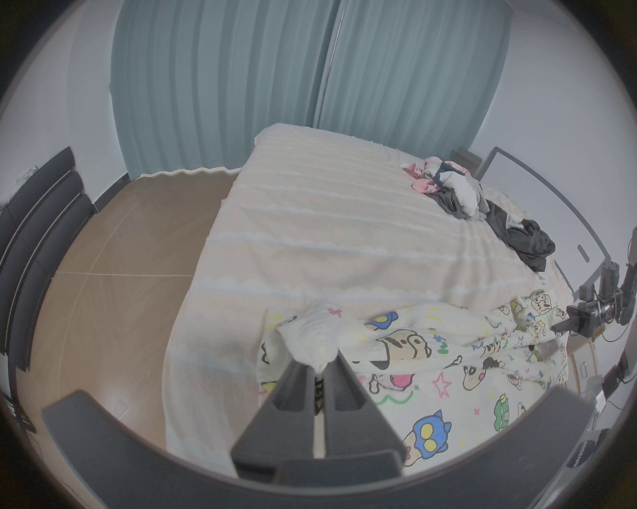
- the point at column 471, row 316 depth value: 15.1 centimetres
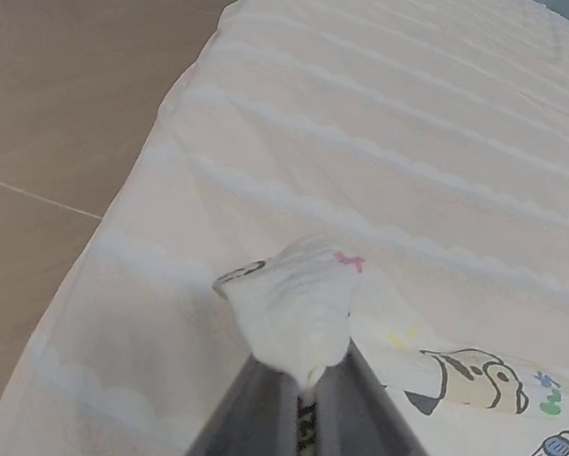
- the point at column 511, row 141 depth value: 36.7 centimetres
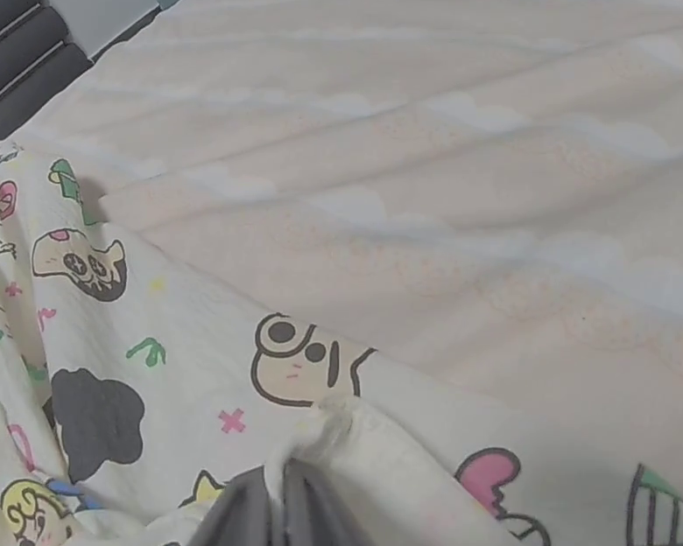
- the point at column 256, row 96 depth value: 26.5 centimetres
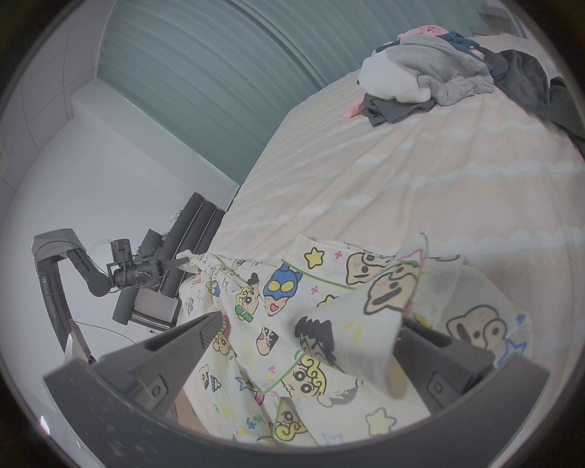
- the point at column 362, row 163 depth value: 20.8 centimetres
